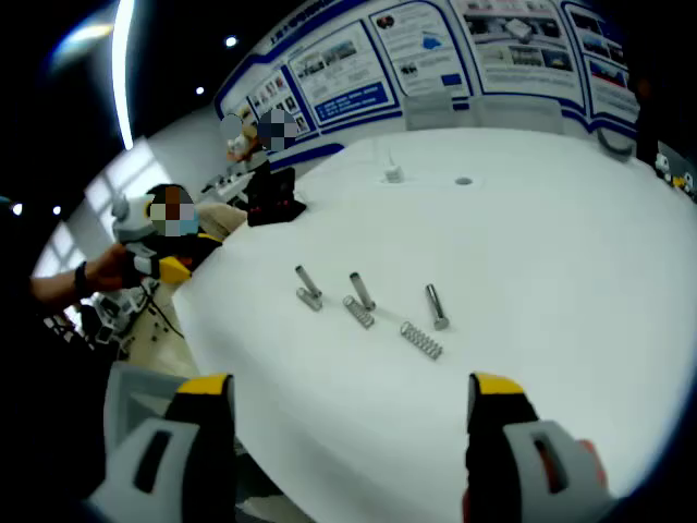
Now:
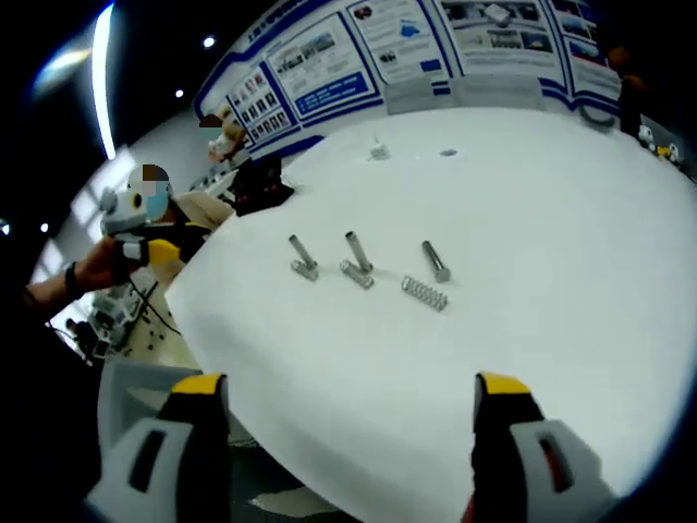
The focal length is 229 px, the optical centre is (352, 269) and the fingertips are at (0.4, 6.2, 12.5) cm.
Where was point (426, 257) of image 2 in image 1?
[428, 301]
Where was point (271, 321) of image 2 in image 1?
[274, 348]
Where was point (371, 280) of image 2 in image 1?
[372, 319]
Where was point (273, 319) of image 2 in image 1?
[277, 346]
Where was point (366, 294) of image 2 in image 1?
[366, 333]
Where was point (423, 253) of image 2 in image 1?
[425, 297]
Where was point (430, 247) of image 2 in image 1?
[433, 292]
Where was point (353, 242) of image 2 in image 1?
[357, 282]
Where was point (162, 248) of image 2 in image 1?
[173, 269]
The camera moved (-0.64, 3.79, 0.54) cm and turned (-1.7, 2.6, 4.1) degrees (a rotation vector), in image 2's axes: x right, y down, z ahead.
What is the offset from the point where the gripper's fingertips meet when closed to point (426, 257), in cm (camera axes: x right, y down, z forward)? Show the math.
Same point in image 1: (428, 301)
Lens distortion: small
Corrected for the turn = (428, 301) rotated by (1.7, -2.6, -4.1) degrees = (418, 289)
Parallax in y = 289 - 257 = 32 px
Pixels from centre = 289 - 269 = 20 px
Depth = (focal length * move down - pixels from centre * move ahead) / parallax = (229 * 3.79 - 20 * 0.54) / 32 = (867.91 - 10.8) / 32 = 857.11 / 32 = 26.8 cm
Right of the camera ≈ 9.0 cm
Down from the camera ≈ -1.6 cm
From the fingertips = (right, down, depth) - fingertips = (9.0, -1.6, 26.8) - (0.4, 6.2, 12.5) = (8.6, -7.8, 14.3) cm
Would the fingertips close on that exact spot? no
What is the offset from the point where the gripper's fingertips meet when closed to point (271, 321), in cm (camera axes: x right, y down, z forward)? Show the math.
Same point in image 1: (274, 348)
Lens distortion: too large to triangulate
Depth ≈ 28.7 cm
Right of the camera ≈ -10.7 cm
Down from the camera ≈ 7.0 cm
From the fingertips = (right, down, depth) - fingertips = (-10.7, 7.0, 28.7) - (0.4, 6.2, 12.5) = (-11.1, 0.8, 16.2) cm
Would the fingertips close on that exact spot? no
